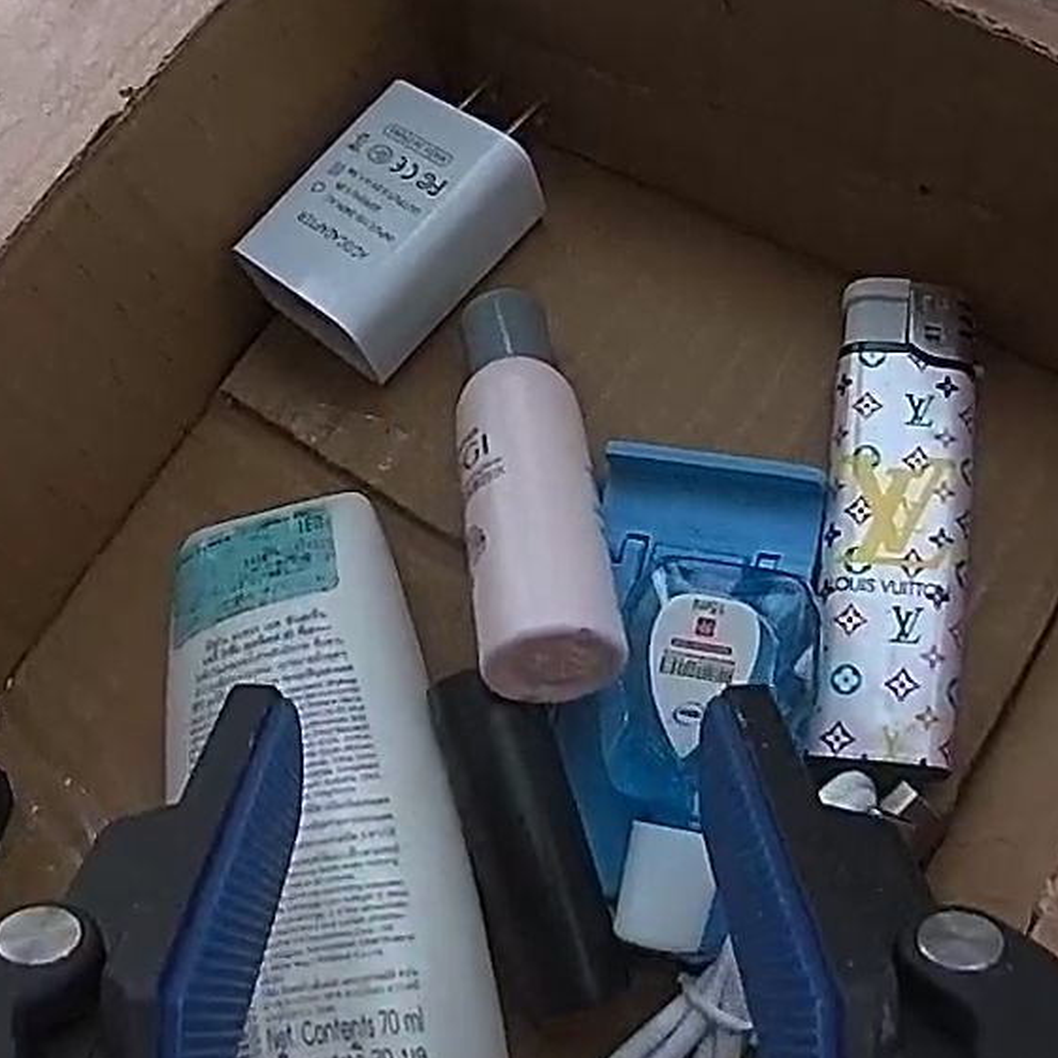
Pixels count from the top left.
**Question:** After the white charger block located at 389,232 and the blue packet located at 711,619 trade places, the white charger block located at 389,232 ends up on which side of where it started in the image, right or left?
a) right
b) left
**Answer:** a

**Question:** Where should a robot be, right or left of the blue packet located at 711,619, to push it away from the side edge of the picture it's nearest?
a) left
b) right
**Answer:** b

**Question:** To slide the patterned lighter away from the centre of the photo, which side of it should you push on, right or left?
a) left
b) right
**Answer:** a

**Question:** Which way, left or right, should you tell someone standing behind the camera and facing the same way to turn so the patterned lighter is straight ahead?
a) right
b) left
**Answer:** a

